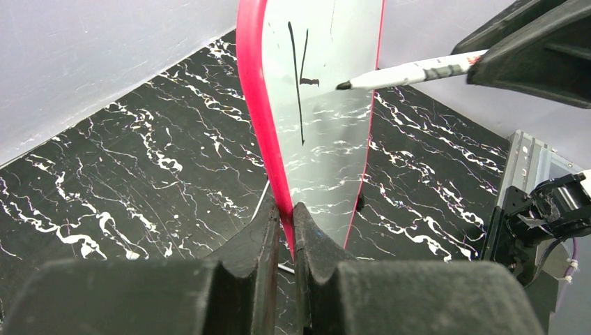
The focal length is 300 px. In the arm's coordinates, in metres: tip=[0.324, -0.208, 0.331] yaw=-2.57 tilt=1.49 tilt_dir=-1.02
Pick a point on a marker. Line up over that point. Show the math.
Marker: pixel (411, 72)
Where the gripper would land: (245, 315)
Error right in the image ≈ 0.047 m
Error up in the image ≈ 0.042 m
Image right, in the arm's axes = (cos(yaw), sin(yaw)) = (cos(-2.57), sin(-2.57)) = (-0.841, -0.541)
Image up, in the arm's axes = (-sin(yaw), cos(yaw)) = (0.541, -0.841)
Move = error right × image right + error up × image up = 0.047 × (-0.841, -0.541) + 0.042 × (0.541, -0.841) = (-0.017, -0.061) m
Goal = tip + move = (0.324, -0.208) + (-0.017, -0.061) = (0.307, -0.269) m
Length of the move = √((-0.017)² + (-0.061)²) = 0.063 m
Lined up before moving (within 0.02 m)? 0.063 ≥ 0.02, so no
